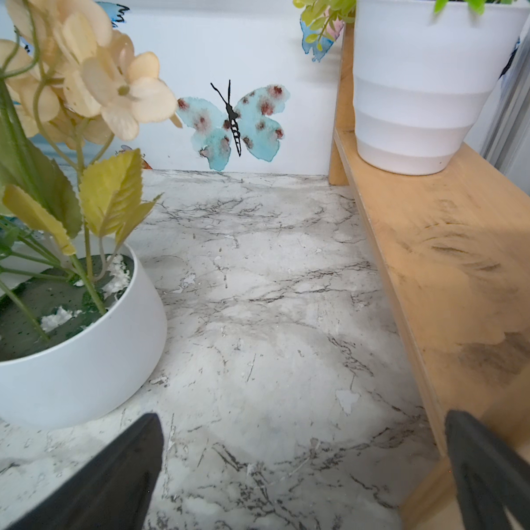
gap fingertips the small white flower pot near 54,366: 13 centimetres
